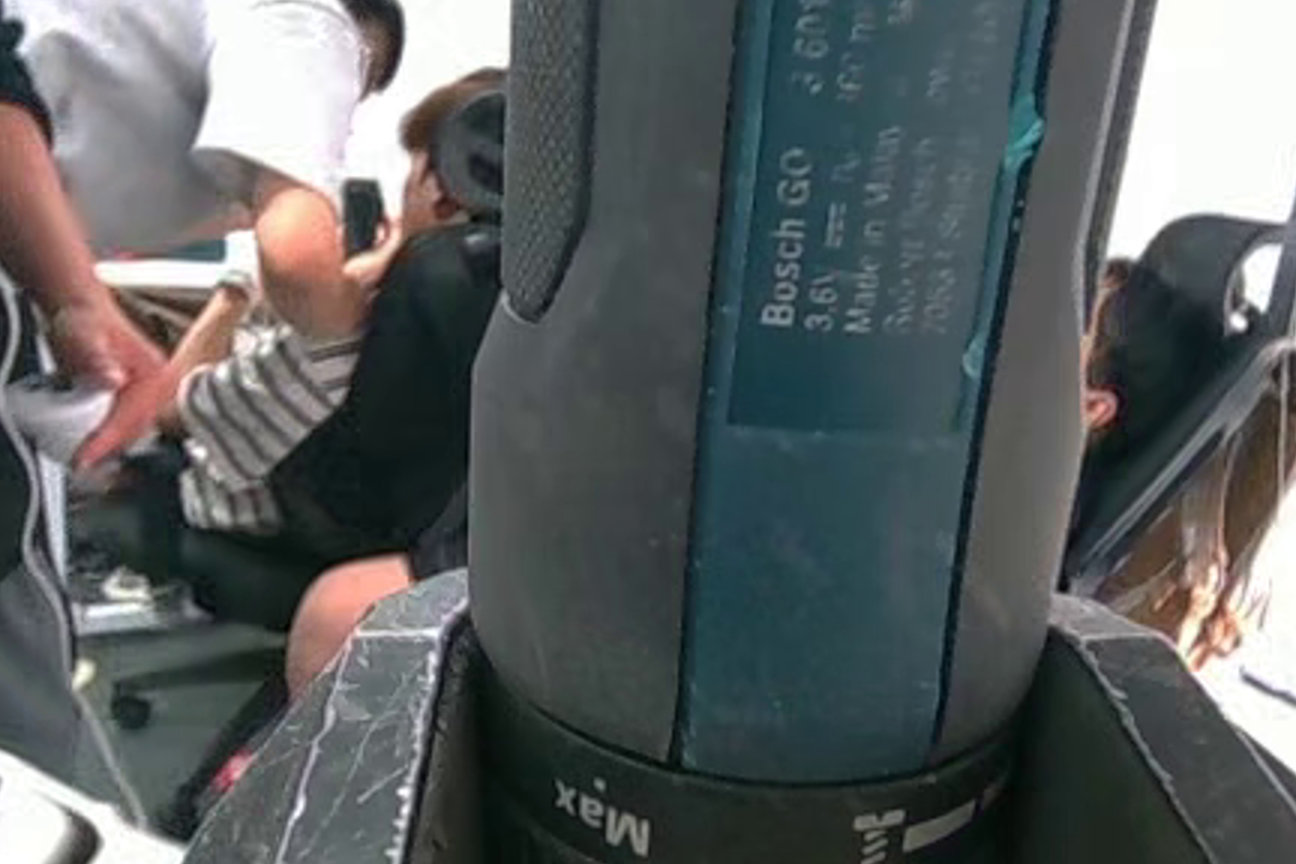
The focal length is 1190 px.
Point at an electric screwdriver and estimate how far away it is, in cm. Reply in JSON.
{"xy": [772, 493], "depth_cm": 6.3}
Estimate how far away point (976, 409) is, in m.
0.064
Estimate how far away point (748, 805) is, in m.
0.070
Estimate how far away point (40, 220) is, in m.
0.721
